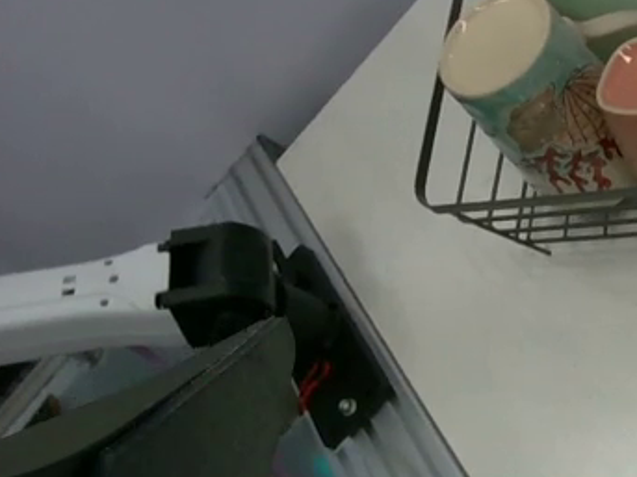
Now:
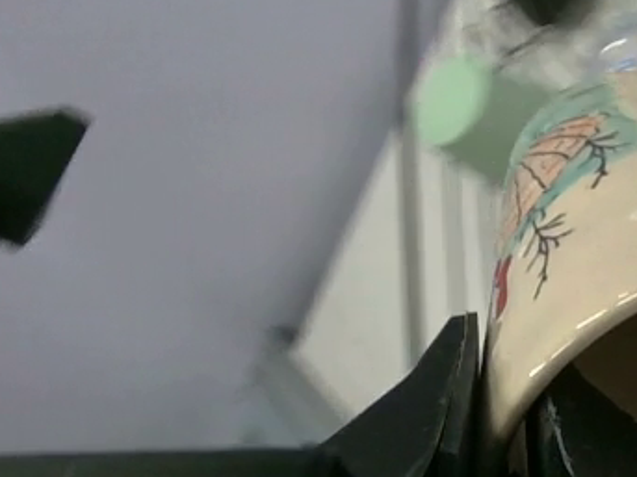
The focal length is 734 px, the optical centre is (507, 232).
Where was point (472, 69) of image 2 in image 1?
out of view
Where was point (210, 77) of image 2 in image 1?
out of view
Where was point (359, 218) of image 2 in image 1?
[382, 52]
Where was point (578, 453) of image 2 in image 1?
on the gripper
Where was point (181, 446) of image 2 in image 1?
[144, 223]
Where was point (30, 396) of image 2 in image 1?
[14, 122]
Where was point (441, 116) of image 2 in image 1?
out of view
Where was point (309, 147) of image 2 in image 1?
out of view
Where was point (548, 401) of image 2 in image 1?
on the gripper
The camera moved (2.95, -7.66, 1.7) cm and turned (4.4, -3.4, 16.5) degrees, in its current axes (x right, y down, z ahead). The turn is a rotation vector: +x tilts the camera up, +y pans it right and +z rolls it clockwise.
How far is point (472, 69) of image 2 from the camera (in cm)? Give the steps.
Match in image 1: out of view, so can't triangulate
Depth by eye ≈ 43.5 cm
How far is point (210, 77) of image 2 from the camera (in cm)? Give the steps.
Match in image 1: out of view, so can't triangulate
Depth by eye ≈ 67.3 cm
